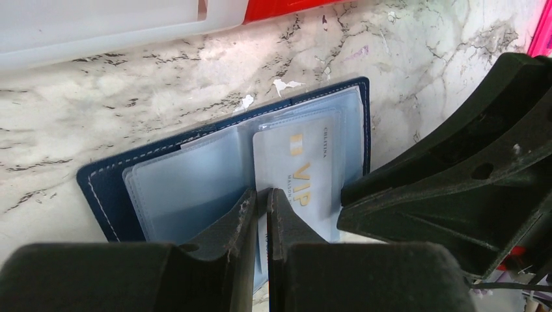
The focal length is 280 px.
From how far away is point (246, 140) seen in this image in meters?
0.143

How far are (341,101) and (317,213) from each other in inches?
2.80

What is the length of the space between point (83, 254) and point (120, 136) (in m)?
0.092

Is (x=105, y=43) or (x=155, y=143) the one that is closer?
(x=105, y=43)

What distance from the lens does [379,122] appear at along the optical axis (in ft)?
0.670

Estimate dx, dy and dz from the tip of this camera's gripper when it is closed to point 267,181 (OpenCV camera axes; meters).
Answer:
(0.001, -0.007, 0.002)

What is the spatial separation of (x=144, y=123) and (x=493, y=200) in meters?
0.165

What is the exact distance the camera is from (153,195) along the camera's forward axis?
4.87 inches

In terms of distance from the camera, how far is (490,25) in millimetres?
268

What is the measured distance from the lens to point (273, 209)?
0.357 feet

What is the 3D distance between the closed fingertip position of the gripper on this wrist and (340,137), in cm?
6.1

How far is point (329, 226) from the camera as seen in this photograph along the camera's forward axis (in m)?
0.186

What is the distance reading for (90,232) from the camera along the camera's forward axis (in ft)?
0.375

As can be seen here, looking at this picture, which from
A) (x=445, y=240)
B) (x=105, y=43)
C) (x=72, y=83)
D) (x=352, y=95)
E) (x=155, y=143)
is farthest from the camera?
(x=352, y=95)

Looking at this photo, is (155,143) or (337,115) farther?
(337,115)

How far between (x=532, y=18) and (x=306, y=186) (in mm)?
361

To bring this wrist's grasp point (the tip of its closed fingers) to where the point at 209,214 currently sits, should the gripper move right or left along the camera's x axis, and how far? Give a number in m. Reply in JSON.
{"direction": "left", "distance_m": 0.027}

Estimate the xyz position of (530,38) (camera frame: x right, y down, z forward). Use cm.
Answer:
(30.0, -14.4, 33.2)

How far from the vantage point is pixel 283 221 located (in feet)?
0.316

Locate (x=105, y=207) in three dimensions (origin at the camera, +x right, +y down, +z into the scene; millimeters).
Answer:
(-71, 20, 114)

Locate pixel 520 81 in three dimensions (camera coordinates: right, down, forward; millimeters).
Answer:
(113, -36, 130)

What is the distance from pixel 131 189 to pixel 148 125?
2.8 cm

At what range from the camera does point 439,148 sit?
0.499ft

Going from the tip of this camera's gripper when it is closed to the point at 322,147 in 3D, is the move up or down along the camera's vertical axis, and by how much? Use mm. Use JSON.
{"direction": "up", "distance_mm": 26}

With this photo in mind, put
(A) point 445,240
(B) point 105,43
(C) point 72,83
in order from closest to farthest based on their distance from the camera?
(B) point 105,43, (C) point 72,83, (A) point 445,240

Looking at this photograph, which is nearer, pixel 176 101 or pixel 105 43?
pixel 105 43

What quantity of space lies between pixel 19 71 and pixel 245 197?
91 mm
